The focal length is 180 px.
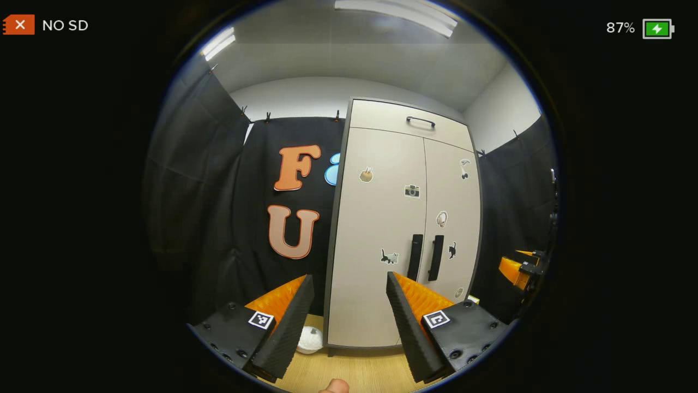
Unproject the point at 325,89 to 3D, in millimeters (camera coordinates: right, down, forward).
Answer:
(-283, -1542, 1757)

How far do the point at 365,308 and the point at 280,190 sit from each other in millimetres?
953

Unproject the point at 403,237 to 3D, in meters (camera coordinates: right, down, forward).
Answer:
(0.151, 0.120, 0.450)

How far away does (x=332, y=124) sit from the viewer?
3.765ft

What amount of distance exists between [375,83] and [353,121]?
1906 millimetres

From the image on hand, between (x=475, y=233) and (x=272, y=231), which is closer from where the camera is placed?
(x=475, y=233)

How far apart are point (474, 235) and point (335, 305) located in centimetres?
53.7

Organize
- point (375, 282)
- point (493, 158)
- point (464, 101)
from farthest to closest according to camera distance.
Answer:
point (464, 101) > point (493, 158) > point (375, 282)

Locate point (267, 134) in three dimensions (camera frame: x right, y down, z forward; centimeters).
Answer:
(-62.8, -57.1, 117.0)

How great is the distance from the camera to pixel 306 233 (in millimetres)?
1042

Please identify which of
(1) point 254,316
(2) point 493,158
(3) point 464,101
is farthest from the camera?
(3) point 464,101

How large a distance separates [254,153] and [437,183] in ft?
4.138

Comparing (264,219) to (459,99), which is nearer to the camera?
(264,219)

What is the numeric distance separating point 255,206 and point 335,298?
976 mm

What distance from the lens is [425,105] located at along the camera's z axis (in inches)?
68.18

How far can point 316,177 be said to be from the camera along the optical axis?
3.568 feet

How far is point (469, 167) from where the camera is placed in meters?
0.505

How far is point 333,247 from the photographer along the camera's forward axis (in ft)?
1.500

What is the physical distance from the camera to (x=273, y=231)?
1.071 meters

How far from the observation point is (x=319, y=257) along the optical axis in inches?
39.91

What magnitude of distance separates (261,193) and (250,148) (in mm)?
453

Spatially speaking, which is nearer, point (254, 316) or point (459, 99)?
point (254, 316)

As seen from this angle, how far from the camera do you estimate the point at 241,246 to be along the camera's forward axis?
1099mm
